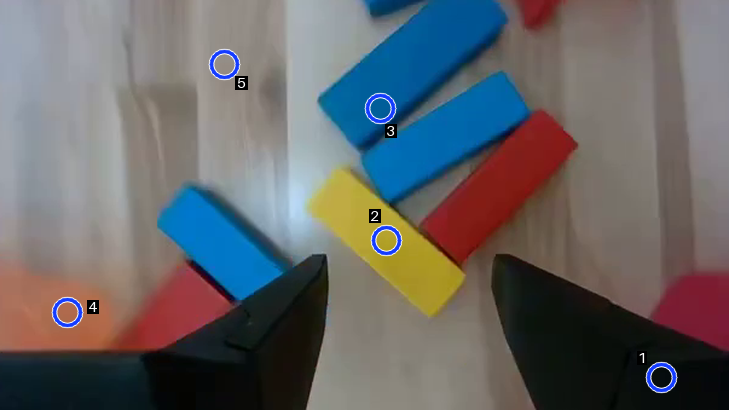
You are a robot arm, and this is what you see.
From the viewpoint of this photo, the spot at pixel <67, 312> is 0.19 m away.
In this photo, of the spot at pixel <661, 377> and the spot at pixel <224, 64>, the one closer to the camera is the spot at pixel <661, 377>.
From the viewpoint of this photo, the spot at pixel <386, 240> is 0.17 m away.
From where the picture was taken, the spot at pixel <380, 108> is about 0.17 m away.
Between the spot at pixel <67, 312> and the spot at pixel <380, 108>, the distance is 0.17 m.
